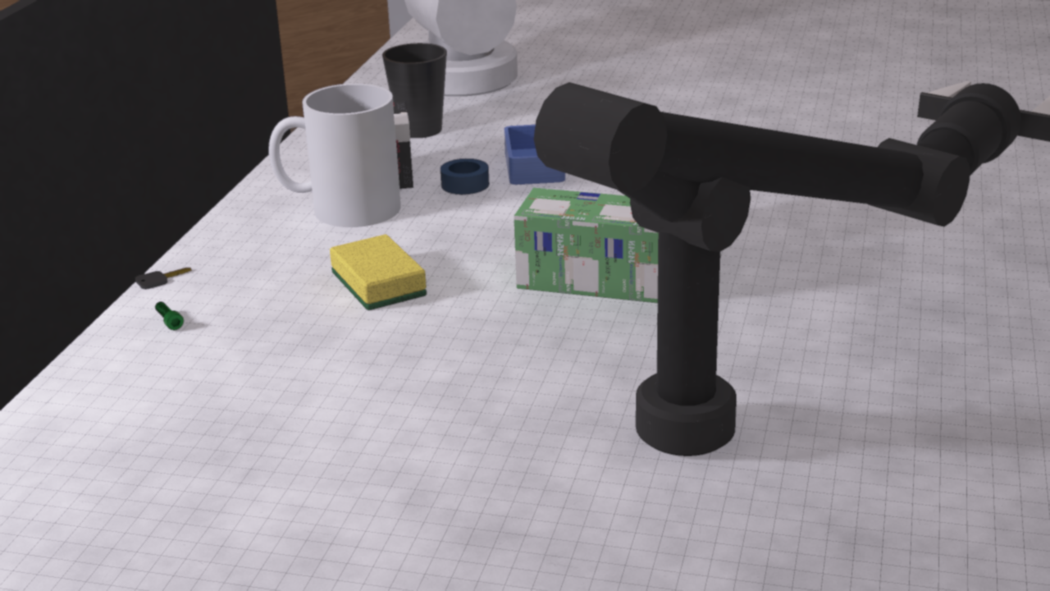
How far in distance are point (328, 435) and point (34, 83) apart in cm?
77.6

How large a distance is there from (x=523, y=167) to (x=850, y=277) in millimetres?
361

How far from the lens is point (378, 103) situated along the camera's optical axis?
1.438 m

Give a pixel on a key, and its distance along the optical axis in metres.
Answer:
[158,277], 1.329 metres

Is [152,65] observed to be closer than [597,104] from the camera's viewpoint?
No

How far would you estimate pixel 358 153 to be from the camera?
1387mm

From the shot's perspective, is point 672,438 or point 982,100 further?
point 982,100

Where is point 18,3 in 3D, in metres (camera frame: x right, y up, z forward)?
(-0.560, 0.322, 1.649)

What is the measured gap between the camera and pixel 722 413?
1.049m

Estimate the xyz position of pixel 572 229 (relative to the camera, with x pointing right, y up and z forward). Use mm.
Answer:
(40, 56, 1254)

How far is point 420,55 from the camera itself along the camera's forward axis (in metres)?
1.632

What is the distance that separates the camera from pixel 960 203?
114.0 centimetres

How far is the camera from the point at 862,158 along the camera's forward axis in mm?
1060

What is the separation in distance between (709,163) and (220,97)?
131.4 cm

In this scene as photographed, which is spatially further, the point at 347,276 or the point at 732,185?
the point at 347,276

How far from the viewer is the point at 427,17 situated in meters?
1.709

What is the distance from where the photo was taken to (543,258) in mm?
1275

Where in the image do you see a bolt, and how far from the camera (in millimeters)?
(170, 316), 1241 millimeters

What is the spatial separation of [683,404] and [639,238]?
8.89 inches
